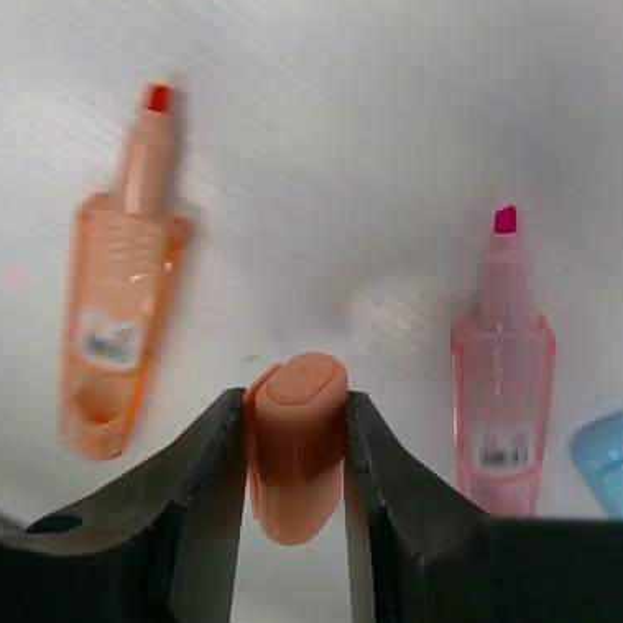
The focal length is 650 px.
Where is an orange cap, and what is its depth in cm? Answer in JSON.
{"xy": [296, 403], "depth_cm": 12.5}
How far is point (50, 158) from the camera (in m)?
0.16
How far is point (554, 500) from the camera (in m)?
0.20
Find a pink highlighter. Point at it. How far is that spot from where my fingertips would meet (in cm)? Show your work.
Where the fingertips would meet: pixel (294, 407), depth ≈ 14.9 cm
Pink highlighter: pixel (505, 344), depth ≈ 16.6 cm
Forward = object depth - fingertip depth = 16.6 - 14.9 = 1.7 cm
Right of the fingertips ≈ 5.4 cm
Down from the fingertips ≈ -1.4 cm
Distance = √(forward² + right² + down²) = √(1.7² + 5.4² + (-1.4)²) = 5.8 cm
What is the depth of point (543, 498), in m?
0.20
